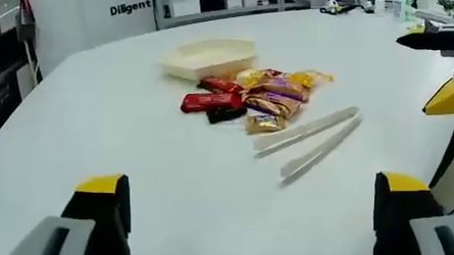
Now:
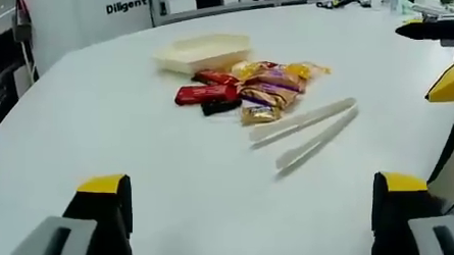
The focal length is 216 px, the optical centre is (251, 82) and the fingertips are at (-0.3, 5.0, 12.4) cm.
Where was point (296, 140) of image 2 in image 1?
[300, 150]
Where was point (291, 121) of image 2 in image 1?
[294, 131]
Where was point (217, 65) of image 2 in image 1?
[222, 73]
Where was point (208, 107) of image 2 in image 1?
[214, 115]
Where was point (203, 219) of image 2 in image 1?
[208, 224]
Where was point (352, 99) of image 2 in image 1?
[355, 108]
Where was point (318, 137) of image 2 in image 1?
[321, 146]
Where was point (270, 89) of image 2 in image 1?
[275, 98]
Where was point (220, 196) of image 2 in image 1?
[226, 202]
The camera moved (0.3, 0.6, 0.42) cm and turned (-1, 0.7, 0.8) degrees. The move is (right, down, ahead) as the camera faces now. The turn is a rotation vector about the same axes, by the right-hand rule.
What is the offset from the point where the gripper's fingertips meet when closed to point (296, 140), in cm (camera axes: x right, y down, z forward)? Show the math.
Match in image 1: (300, 150)
Lens distortion: small
Without the rotation = (300, 150) rotated by (1, -0.7, -0.8) degrees = (298, 145)
Parallax in y = 145 - 140 = 5 px, too small to triangulate
Depth by eye ≈ 20.3 cm
Right of the camera ≈ 4.5 cm
Down from the camera ≈ 5.7 cm
Offset = (right, down, depth) - fingertips = (4.5, 5.7, 20.3) - (-0.3, 5.0, 12.4) = (4.8, 0.7, 7.9) cm
Between the fingers? no
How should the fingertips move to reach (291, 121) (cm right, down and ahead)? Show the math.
Match in image 1: (294, 131)
Lens distortion: small
Without the rotation = (294, 131) rotated by (1, -0.7, -0.8) degrees = (292, 126)
Parallax in y = 126 - 121 = 5 px, too small to triangulate
Depth by eye ≈ 21.8 cm
Right of the camera ≈ 4.1 cm
Down from the camera ≈ 4.1 cm
Offset = (right, down, depth) - fingertips = (4.1, 4.1, 21.8) - (-0.3, 5.0, 12.4) = (4.4, -0.9, 9.4) cm
Between the fingers? no
